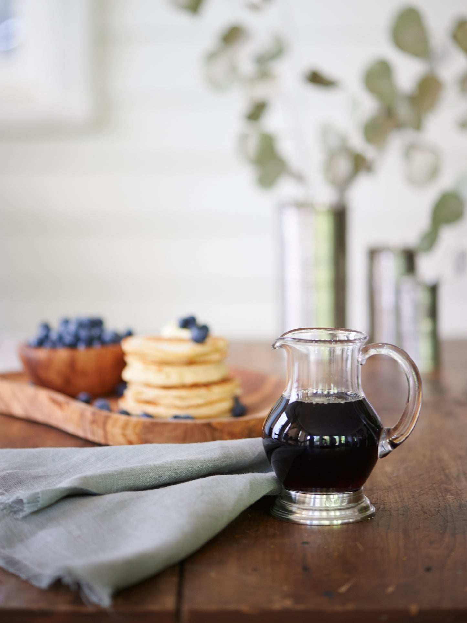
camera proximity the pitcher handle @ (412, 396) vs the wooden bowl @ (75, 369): pitcher handle
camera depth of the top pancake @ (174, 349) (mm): 889
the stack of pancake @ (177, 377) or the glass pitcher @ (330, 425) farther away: stack of pancake
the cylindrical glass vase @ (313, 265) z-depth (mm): 1216
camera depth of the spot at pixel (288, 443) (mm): 692
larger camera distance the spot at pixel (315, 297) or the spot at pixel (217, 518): spot at pixel (315, 297)
